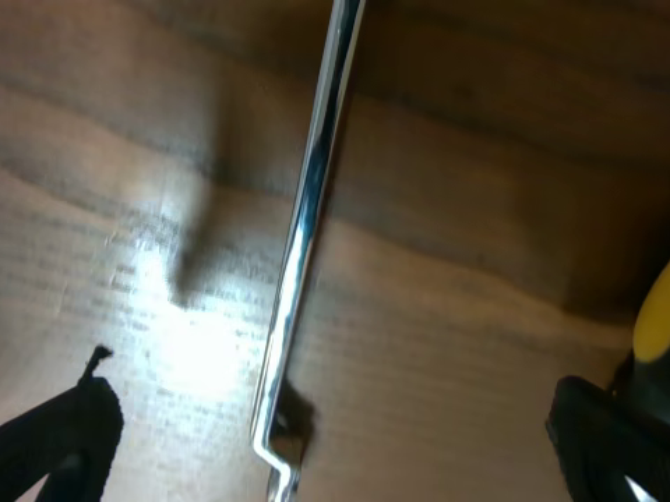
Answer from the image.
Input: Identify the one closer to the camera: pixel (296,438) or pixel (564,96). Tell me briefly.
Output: Pixel (564,96) is the nearer one.
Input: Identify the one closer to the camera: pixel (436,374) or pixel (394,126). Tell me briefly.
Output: Pixel (394,126) is the nearer one.
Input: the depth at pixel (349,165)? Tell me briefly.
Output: That's 9.9 cm.
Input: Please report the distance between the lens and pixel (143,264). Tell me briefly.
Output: Around 11.0 cm.
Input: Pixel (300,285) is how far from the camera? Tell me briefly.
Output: Depth: 11.1 cm.
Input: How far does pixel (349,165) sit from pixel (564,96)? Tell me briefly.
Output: Looks like 4.6 cm.
